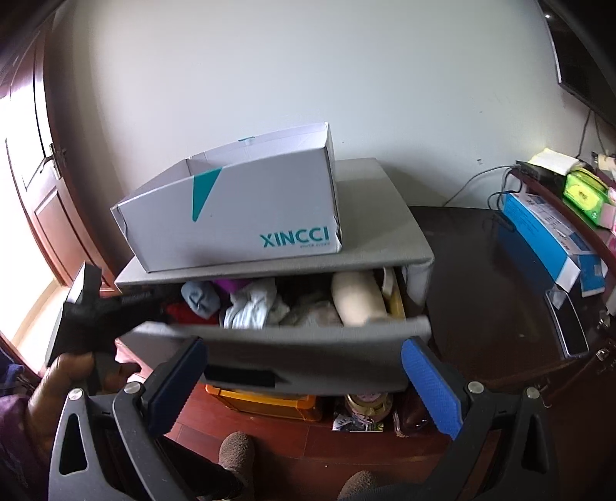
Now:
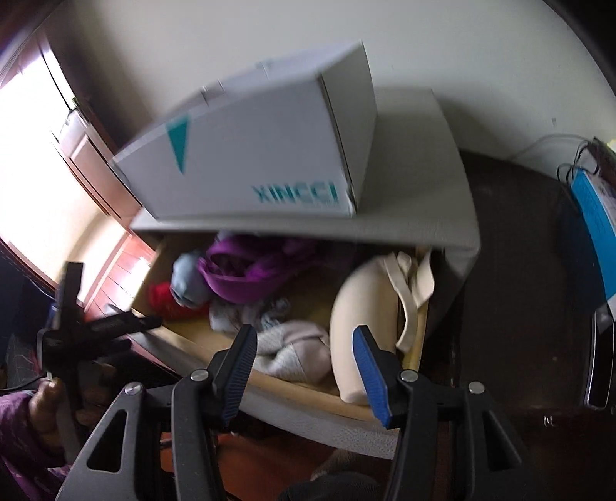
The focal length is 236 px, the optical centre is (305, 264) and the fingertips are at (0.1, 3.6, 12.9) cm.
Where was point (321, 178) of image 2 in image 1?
[318, 224]
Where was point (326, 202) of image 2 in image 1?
[319, 242]
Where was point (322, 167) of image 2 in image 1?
[318, 215]
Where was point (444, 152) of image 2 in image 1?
[394, 202]
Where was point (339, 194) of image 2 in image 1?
[330, 235]
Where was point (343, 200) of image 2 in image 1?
[333, 239]
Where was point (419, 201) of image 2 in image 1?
[381, 236]
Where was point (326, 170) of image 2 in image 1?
[322, 217]
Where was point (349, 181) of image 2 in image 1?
[338, 225]
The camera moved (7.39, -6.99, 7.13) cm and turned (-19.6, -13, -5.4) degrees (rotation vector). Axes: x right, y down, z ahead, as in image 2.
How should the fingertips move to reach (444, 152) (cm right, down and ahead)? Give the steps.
Same point in image 1: (394, 202)
Lens distortion: too large to triangulate
Depth ~ 19.3 cm
Right of the camera ~ 14.5 cm
Down from the camera ~ -11.7 cm
Offset = (right, down, depth) - fingertips = (14.5, -11.7, 19.3) - (0.1, 3.6, 12.9) = (14.4, -15.3, 6.4) cm
Would closing now pinch that exact spot? no
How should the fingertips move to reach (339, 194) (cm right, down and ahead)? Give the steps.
Same point in image 1: (330, 235)
Lens distortion: small
With the camera's turn undone = (330, 235) rotated by (19.6, 13, 5.4) degrees = (401, 147)
Shift in x = 401 - 339 = 62 px
Pixels from centre = 401 - 305 = 96 px
Depth = (focal length * move right - pixels from centre * move ahead) / shift = (236 * 7.39 - 96 * 7.13) / 62 = (1744.04 - 684.48) / 62 = 1059.56 / 62 = 17.1 cm
Right of the camera ~ 2.6 cm
Down from the camera ~ -5.2 cm
Offset = (right, down, depth) - fingertips = (2.6, -5.2, 17.1) - (0.1, 3.6, 12.9) = (2.5, -8.8, 4.2) cm
Would closing now pinch that exact spot? no
